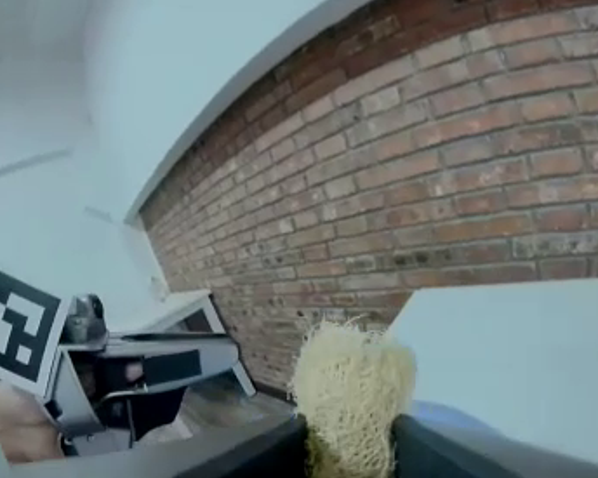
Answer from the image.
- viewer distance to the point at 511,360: 25 cm
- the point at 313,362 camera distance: 10 cm
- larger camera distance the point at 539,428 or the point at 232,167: the point at 232,167
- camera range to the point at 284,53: 72 cm
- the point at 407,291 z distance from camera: 72 cm
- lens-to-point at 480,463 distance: 4 cm
